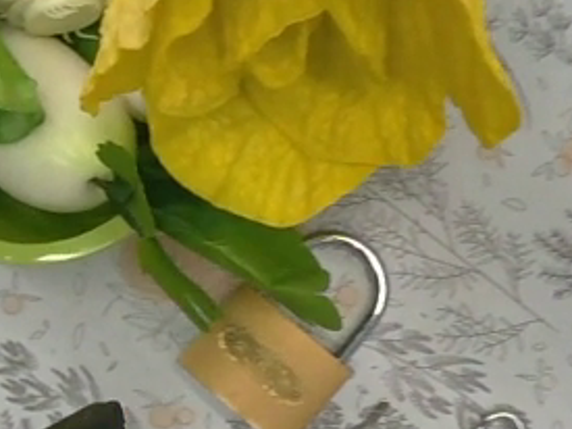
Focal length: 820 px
Estimate the camera's range to point (157,407).
Answer: 0.392 metres
how far point (117,132) from point (105,67)
Answer: 0.092 metres
How far are point (429,248) and point (479,313) from each other?
Answer: 0.040 metres
